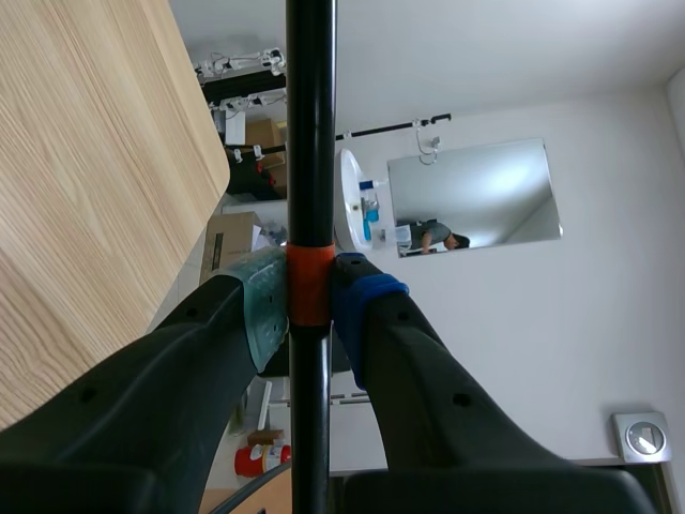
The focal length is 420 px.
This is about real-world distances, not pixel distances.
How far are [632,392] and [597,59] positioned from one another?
1.690 m

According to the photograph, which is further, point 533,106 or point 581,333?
point 533,106

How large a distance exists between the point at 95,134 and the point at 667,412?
264.7 centimetres

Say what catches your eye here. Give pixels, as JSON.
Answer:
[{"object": "orange band", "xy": [309, 284]}, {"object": "wall mirror", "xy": [476, 198]}]

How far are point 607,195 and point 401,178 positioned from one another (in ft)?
3.760

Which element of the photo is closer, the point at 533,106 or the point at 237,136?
the point at 237,136

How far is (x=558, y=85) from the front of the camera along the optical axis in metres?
2.243

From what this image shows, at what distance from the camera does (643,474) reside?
2.072m

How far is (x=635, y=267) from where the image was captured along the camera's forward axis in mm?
2202

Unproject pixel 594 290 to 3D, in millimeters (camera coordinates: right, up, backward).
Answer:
(1316, -194, -2228)

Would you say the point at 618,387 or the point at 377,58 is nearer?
the point at 377,58

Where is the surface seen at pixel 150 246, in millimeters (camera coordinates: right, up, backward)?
(-208, 8, -436)

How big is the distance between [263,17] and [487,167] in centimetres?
148.5

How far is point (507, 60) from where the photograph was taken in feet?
6.611

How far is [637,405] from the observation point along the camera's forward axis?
210.2cm

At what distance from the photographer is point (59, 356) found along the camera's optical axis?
308mm

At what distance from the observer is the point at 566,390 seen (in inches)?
85.91

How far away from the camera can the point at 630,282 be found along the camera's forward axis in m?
2.195
